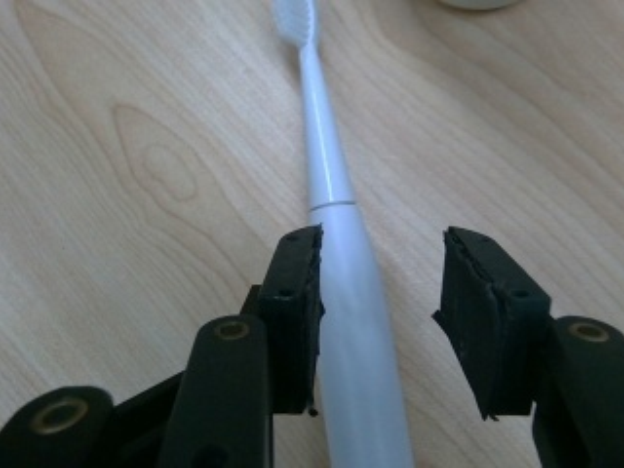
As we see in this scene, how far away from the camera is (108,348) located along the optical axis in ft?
0.484

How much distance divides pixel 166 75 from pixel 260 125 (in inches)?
1.56

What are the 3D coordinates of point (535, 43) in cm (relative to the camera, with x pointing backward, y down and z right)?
(-15.5, -7.3, 8.6)

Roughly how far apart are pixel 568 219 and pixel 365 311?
0.088 metres

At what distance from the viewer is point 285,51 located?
15.9 centimetres

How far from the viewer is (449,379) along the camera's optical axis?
14.2 cm

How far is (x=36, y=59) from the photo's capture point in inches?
6.37

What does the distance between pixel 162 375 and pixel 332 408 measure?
59 millimetres

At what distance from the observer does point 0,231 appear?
0.505 feet

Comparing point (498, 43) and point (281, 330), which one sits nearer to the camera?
point (281, 330)

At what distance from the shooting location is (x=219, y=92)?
0.517 feet

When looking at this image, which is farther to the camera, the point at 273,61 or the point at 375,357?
the point at 273,61

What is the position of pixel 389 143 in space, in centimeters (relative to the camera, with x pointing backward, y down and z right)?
(-15.3, -3.3, 2.8)

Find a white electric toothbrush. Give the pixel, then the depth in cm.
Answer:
(344, 264), 11.8 cm

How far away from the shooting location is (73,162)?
6.15 inches

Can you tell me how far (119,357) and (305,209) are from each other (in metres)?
0.080

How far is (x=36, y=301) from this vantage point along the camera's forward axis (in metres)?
0.150
